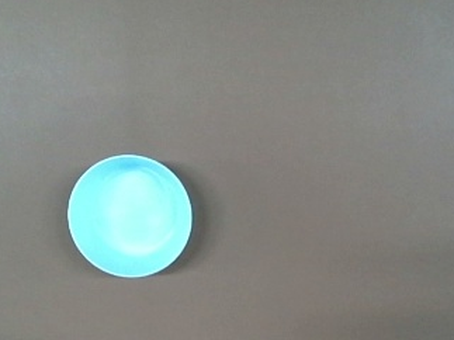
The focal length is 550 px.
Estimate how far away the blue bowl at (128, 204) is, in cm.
54.1
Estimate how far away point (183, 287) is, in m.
0.58
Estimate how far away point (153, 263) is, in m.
0.55
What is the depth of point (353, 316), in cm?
58.6
